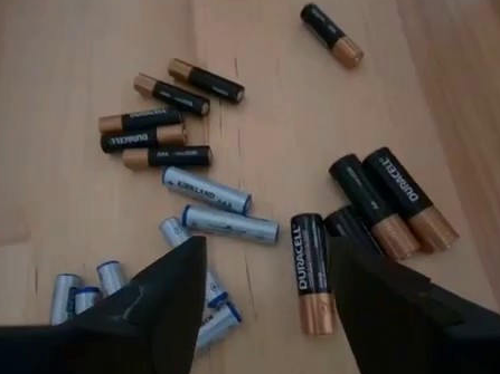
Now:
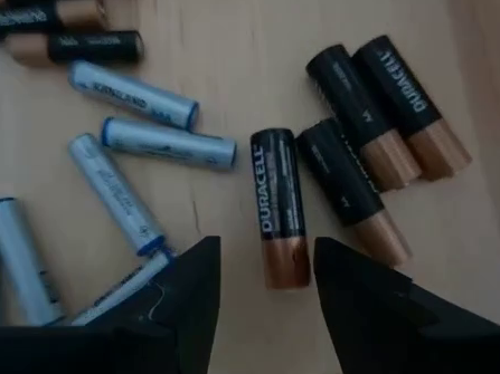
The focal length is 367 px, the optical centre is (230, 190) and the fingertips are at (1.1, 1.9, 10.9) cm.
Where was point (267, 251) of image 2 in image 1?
[303, 304]
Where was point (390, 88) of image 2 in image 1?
[392, 184]
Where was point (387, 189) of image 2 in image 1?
[394, 259]
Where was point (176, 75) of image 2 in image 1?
[234, 175]
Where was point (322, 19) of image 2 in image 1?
[339, 134]
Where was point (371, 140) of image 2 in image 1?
[379, 221]
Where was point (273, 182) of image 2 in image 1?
[308, 252]
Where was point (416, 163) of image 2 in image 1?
[415, 239]
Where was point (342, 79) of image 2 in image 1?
[355, 178]
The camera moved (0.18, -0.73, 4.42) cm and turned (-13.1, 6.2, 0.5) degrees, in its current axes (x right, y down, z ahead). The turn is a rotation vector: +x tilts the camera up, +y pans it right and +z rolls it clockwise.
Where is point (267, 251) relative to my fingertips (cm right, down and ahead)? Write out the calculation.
In image 1: (303, 304)
Lens distortion: small
Corrected for the turn = (303, 304) rotated by (13.1, -6.2, -0.5) degrees = (261, 215)
Shift in y = 215 − 251 = -36 px
Pixels from centre = 215 − 190 = 25 px
Depth = (focal length × move down − pixels from centre × move ahead) / shift = (367 × (-0.73) − 25 × 4.42) / (-36) = (-267.91 − 110.5) / (-36) = -378.41 / (-36) = 10.5 cm
Right of the camera = (x − centre x) × depth / focal length = (267 − 230) × 10.5 / 367 = 1.1 cm
Down from the camera = (y − centre y) × depth / focal length = (251 − 190) × 10.5 / 367 = 1.7 cm
From the fingertips = (right, down, depth) − fingertips = (1.1, 1.7, 10.5) − (1.1, 1.9, 10.9) = (0.0, -0.2, -0.4) cm
Is that point where the fingertips would close? yes
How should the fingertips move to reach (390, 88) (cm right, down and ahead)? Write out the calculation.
In image 1: (392, 184)
Lens distortion: small
Corrected for the turn = (392, 184) rotated by (13.1, -6.2, -0.5) degrees = (350, 99)
Shift in x = 350 − 390 = -40 px
Pixels from centre = 350 − 230 = 120 px
Depth = (focal length × move right − pixels from centre × move ahead) / shift = (367 × 0.18 − 120 × 4.42) / (-40) = (66.06 − 530.4) / (-40) = -464.34 / (-40) = 11.6 cm
Right of the camera = (x − centre x) × depth / focal length = (390 − 230) × 11.6 / 367 = 5.1 cm
Down from the camera = (y − centre y) × depth / focal length = (88 − 190) × 11.6 / 367 = -3.2 cm
From the fingertips = (right, down, depth) − fingertips = (5.1, -3.2, 11.6) − (1.1, 1.9, 10.9) = (4.0, -5.1, 0.7) cm
Is that point where the fingertips would close? no
